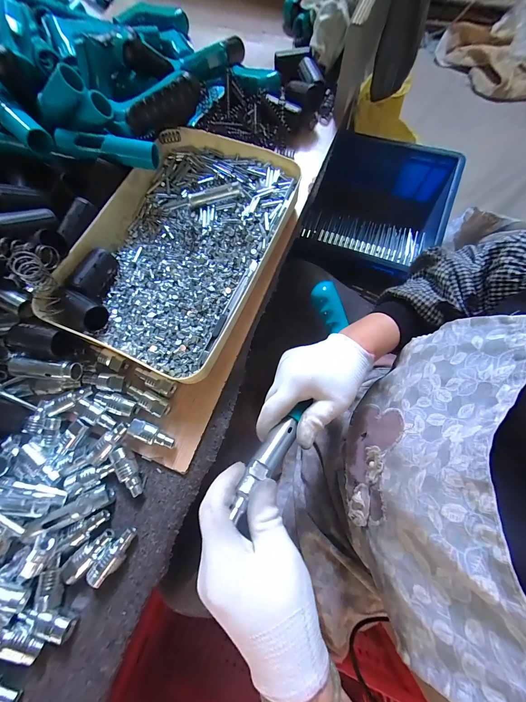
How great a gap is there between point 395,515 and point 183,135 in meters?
0.522

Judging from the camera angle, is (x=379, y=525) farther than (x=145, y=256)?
No

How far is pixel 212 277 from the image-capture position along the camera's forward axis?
33.7 cm

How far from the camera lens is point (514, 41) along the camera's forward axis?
108.7cm

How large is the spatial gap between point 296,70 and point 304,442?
575 mm

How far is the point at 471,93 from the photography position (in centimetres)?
118.5

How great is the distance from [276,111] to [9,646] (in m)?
0.692

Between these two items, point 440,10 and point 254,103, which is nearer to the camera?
point 254,103

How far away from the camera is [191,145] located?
0.407 m

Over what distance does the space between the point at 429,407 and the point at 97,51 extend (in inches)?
23.84

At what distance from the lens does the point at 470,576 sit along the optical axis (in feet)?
0.489

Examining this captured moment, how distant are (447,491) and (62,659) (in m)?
0.376

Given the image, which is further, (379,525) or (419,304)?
(419,304)

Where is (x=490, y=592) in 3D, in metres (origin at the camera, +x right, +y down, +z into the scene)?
(0.117, 0.124, 0.141)

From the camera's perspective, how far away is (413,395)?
0.783ft

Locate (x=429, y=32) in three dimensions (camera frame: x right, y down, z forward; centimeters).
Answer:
(74.7, -143.0, 123.5)

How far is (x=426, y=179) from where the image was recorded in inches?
25.85

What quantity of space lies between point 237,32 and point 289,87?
0.740 ft

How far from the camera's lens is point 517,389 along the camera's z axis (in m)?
0.173

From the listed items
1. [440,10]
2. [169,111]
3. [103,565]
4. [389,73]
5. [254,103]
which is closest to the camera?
[103,565]

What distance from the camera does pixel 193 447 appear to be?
306 millimetres

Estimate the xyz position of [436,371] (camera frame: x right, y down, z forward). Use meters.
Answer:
(0.145, 0.017, 0.230)

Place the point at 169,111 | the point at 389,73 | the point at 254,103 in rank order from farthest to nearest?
the point at 389,73 → the point at 254,103 → the point at 169,111
